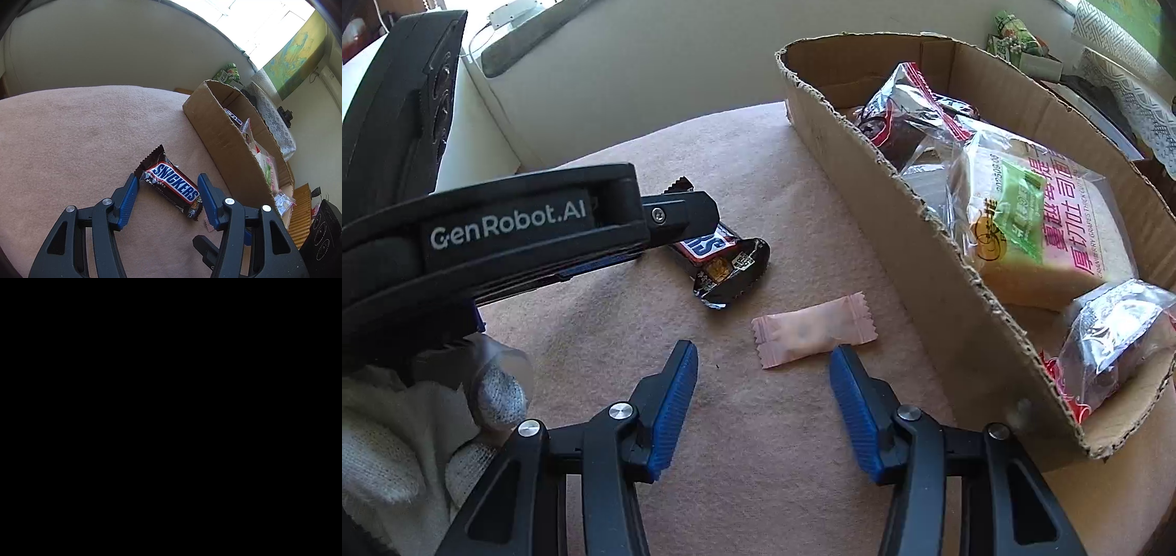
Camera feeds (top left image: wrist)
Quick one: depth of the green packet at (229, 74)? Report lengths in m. Approx. 0.65 m.
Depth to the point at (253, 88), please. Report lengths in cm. Approx. 92 cm.
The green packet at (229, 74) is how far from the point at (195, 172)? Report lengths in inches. Approx. 29 in.
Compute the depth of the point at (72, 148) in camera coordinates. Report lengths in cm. Approx. 10 cm.
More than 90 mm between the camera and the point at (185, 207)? Yes.
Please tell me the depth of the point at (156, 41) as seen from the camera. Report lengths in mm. Approx. 432 mm.
